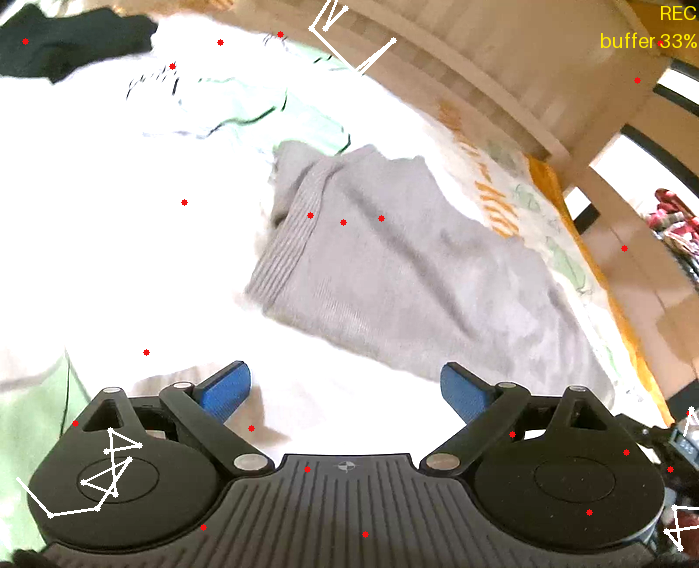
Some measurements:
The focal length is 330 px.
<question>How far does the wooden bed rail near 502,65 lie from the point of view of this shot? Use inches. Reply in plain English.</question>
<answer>The distance between the lens and the wooden bed rail near 502,65 is 34.0 inches.</answer>
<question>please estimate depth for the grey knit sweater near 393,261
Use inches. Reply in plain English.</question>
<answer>The photo places the grey knit sweater near 393,261 at a depth of 9.5 inches.</answer>
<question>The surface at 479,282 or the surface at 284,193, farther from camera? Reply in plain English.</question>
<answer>As for the surface at 479,282 and the surface at 284,193, the farther away is the surface at 479,282.</answer>
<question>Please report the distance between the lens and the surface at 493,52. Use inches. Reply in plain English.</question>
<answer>Measured from the camera, the surface at 493,52 is 32.9 inches away.</answer>
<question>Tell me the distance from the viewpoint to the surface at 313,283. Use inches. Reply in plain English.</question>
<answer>The range from the camera to the surface at 313,283 is 7.3 inches.</answer>
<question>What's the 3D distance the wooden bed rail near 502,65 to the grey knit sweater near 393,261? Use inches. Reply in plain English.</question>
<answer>The distance of the wooden bed rail near 502,65 from the grey knit sweater near 393,261 is about 45.2 inches.</answer>
